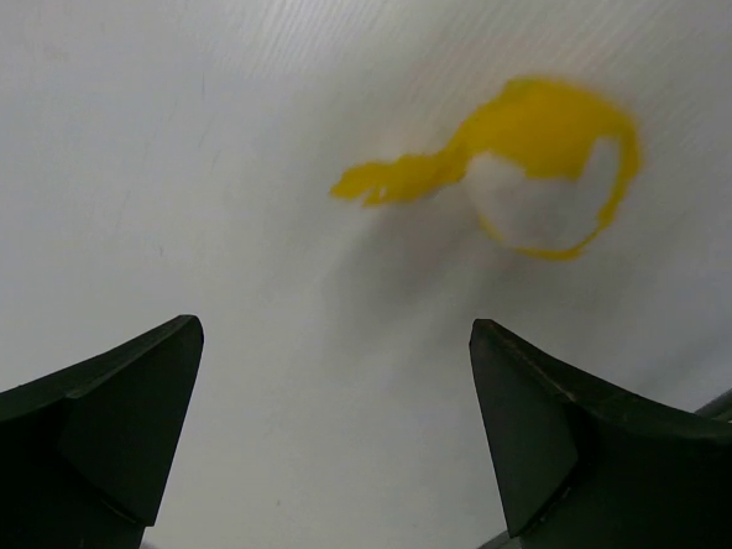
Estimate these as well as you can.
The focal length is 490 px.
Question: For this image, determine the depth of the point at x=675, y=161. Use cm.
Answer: 20.3 centimetres

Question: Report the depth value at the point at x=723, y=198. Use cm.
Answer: 20.7 centimetres

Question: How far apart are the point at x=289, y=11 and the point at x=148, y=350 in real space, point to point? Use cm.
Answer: 15.8 centimetres

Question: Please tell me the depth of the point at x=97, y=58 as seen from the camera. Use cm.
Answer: 22.8 centimetres

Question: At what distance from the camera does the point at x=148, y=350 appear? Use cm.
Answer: 11.4 centimetres

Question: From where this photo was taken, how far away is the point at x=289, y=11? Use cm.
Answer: 20.3 centimetres

